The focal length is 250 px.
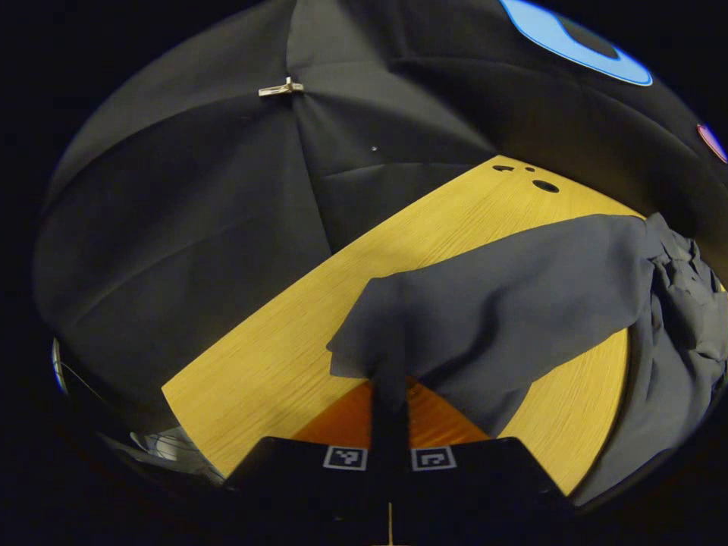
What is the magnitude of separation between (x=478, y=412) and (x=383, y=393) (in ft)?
0.205

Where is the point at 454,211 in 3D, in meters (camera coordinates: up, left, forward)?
(0.091, -0.115, 0.289)

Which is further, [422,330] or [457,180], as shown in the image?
[457,180]

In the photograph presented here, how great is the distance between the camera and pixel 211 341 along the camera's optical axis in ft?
1.918

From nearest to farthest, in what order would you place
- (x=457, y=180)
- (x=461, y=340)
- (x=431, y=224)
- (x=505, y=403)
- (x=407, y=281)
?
(x=505, y=403) → (x=461, y=340) → (x=407, y=281) → (x=431, y=224) → (x=457, y=180)

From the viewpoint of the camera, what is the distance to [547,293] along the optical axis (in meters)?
0.167

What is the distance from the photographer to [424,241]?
251mm

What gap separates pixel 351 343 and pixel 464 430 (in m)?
0.107

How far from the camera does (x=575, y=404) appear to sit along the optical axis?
96 millimetres

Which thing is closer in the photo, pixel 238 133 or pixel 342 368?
pixel 342 368

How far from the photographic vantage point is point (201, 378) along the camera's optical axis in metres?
0.159

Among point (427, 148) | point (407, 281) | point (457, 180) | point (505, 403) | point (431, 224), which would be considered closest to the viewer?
point (505, 403)

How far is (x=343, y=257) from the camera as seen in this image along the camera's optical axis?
251 millimetres

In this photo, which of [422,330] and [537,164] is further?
[537,164]

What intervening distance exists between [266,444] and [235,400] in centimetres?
11.0

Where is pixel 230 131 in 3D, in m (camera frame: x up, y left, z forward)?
(0.331, 0.290, 0.366)

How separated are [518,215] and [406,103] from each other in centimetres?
40.0

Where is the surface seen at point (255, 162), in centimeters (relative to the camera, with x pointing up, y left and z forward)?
(27.0, 24.2, 44.1)

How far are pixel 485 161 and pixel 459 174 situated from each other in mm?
77

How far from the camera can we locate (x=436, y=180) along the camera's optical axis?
0.544m

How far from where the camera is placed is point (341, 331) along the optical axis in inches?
7.01

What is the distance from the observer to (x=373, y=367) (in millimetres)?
150

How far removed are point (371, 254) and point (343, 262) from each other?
30mm
